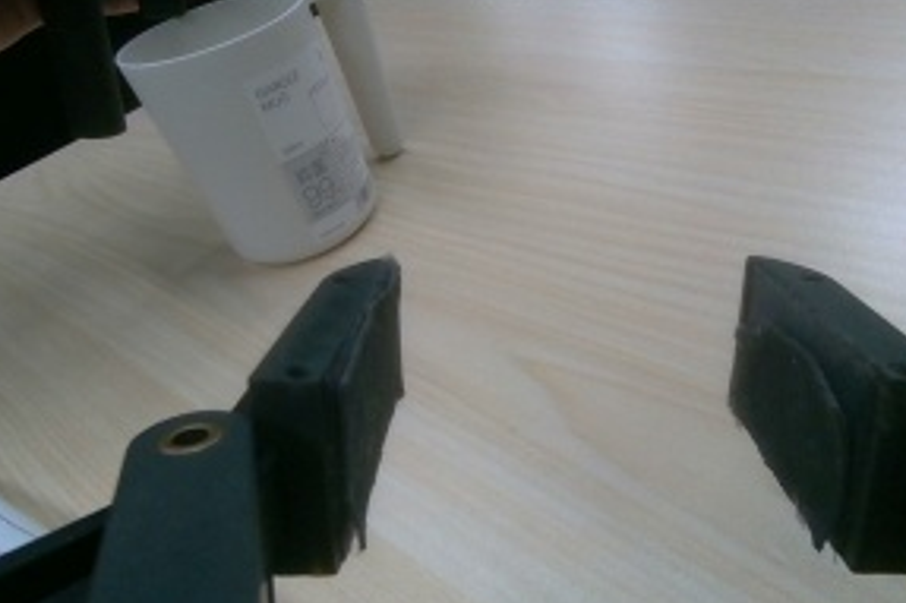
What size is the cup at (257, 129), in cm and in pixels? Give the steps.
Actual size ≈ 11.5 cm
Endpoints: (202, 8), (316, 255)
Size in the image = √((316 − 202)² + (255 − 8)²) = 272 px
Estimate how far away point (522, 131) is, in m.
0.350
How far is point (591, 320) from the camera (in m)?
0.229
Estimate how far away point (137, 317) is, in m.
0.290
